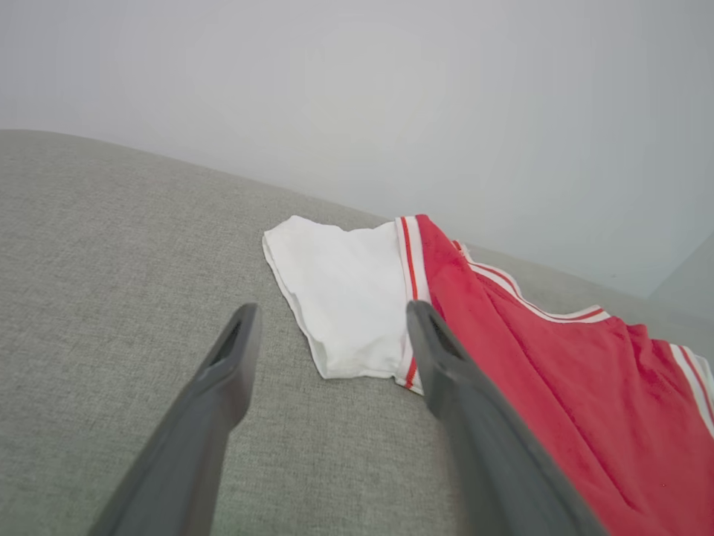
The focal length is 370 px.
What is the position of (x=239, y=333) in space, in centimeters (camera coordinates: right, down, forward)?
(-3.0, 1.7, 9.4)

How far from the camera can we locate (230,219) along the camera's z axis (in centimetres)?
29.2

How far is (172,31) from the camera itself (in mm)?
384

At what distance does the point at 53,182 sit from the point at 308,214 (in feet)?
0.673

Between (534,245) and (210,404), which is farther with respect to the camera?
(534,245)

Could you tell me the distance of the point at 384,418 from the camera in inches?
7.42

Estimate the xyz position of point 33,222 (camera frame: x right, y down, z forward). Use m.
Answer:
(-0.212, -0.030, 0.221)

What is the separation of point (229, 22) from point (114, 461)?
42.9 centimetres

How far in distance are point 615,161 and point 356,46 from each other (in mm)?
409

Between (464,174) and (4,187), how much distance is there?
1.638 ft

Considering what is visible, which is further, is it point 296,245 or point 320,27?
point 320,27

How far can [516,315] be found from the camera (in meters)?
0.256

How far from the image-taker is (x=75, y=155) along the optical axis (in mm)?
308

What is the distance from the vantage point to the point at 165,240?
244 mm

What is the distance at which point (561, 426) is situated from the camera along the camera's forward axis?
20.7 cm

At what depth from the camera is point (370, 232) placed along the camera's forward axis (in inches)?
11.95

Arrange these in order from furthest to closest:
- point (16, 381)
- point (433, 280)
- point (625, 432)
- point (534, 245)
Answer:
point (534, 245) → point (433, 280) → point (625, 432) → point (16, 381)

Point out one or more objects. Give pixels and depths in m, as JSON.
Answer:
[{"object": "pale wall", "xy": [383, 90], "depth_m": 0.445}, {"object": "flat sleeve", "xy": [344, 290], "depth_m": 0.248}]
